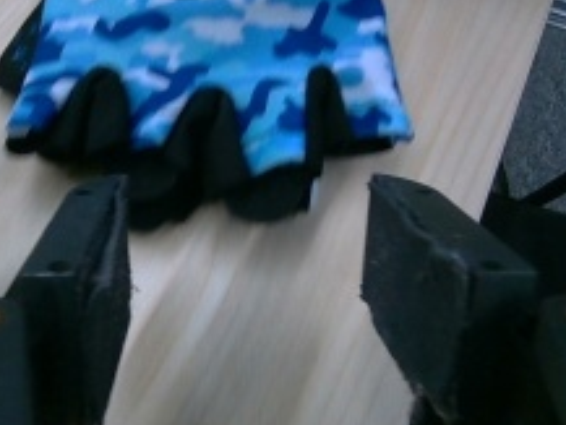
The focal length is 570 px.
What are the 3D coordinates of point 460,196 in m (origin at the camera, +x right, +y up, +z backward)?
(0.043, 0.004, -0.148)

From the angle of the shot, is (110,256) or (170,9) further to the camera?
(170,9)

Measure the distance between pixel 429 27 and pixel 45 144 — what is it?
11.8cm

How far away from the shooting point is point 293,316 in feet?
0.42

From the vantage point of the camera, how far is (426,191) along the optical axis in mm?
94

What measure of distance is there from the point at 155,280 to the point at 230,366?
0.083 feet

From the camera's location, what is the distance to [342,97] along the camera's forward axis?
131 millimetres

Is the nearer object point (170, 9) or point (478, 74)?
point (170, 9)

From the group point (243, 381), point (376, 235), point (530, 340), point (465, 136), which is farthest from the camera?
point (465, 136)

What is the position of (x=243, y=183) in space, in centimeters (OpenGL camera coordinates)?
(-0.9, 0.6, -12.3)

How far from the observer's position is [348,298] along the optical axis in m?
0.13

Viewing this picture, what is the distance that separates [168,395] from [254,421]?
1.8cm

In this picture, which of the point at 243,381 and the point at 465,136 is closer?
the point at 243,381

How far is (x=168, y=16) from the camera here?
130 millimetres

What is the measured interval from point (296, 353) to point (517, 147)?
0.90 meters

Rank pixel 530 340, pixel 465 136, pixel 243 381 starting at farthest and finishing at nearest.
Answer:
pixel 465 136 > pixel 243 381 > pixel 530 340

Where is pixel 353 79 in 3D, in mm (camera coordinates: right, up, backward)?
(16, 30, -130)

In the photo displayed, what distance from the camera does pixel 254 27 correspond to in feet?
0.43

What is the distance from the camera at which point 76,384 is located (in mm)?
69

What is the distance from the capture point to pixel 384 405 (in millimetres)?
122

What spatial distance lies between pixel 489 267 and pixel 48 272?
54 millimetres

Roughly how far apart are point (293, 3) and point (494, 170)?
6.7cm

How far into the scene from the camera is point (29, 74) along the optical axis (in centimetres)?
12.7
